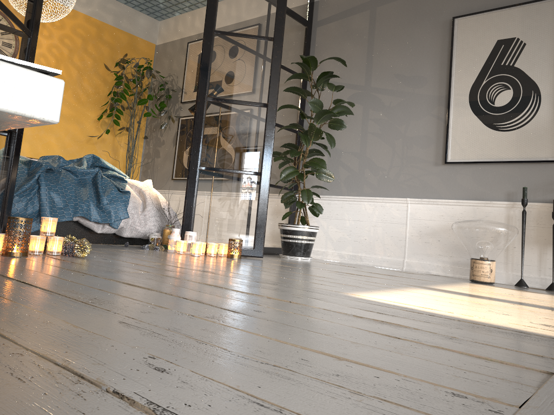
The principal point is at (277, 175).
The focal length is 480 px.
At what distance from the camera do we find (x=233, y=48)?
3.85 m

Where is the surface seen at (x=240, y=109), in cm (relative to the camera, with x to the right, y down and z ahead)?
(-29, -52, 380)

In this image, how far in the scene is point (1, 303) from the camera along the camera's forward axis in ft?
3.91

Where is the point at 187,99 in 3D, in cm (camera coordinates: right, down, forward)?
(-113, -95, 604)

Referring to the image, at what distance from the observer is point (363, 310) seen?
5.38 feet

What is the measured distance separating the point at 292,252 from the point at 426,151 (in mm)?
1394

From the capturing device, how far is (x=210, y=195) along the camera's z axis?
371 cm

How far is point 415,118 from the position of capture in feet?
13.4

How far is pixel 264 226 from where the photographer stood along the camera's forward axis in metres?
3.72

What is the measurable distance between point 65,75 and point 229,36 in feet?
9.14

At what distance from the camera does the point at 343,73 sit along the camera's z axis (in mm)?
4623

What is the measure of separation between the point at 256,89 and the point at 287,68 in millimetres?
916

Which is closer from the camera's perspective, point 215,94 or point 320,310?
point 320,310

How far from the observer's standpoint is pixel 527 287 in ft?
10.7

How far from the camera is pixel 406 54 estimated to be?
4.24 meters

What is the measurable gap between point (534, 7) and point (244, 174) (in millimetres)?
2530

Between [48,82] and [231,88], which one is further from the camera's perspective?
[231,88]

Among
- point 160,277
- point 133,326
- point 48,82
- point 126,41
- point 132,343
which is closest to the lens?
point 48,82

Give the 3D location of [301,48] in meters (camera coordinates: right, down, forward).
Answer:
(0.24, -1.27, 4.83)

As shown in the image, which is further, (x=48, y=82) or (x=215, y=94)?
(x=215, y=94)

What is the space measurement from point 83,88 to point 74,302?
5068mm

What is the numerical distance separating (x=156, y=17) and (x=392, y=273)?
16.1 ft

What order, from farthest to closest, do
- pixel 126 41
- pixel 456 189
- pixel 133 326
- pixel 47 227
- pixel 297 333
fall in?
pixel 126 41
pixel 456 189
pixel 47 227
pixel 297 333
pixel 133 326
